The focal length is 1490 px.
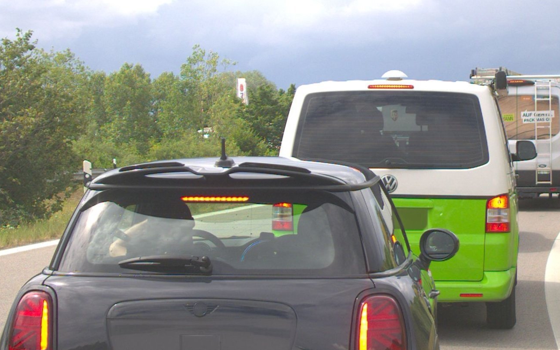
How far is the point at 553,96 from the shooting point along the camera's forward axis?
2774 cm

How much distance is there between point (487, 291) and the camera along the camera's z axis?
10.7 metres

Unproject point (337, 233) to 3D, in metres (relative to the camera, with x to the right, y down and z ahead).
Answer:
(0.21, 0.21, 5.33)

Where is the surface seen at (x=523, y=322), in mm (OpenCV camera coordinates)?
(1861, 1124, 11321)

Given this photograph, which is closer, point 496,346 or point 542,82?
point 496,346

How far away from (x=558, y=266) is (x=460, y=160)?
6.47 m

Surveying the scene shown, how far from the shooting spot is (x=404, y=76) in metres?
11.2

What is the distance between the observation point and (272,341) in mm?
5255

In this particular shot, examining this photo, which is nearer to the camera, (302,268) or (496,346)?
(302,268)

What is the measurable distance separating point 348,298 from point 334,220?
28 cm

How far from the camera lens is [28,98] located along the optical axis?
33.4 meters

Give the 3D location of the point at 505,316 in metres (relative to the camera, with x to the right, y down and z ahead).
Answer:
(1.69, 1.06, 11.14)

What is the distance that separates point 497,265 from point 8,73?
23599 millimetres

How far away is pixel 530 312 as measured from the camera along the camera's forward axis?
12.7 meters

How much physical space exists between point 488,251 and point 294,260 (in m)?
5.51

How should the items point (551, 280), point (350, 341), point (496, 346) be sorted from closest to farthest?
point (350, 341) < point (496, 346) < point (551, 280)

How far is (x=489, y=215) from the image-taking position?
10.7m

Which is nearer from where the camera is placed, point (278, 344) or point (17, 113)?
point (278, 344)

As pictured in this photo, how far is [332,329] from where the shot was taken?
527 cm

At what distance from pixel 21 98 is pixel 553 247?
1584 cm

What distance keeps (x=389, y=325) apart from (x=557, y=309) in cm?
784

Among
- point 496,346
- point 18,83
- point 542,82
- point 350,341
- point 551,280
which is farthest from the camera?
point 18,83

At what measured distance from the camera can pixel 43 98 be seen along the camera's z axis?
114 feet
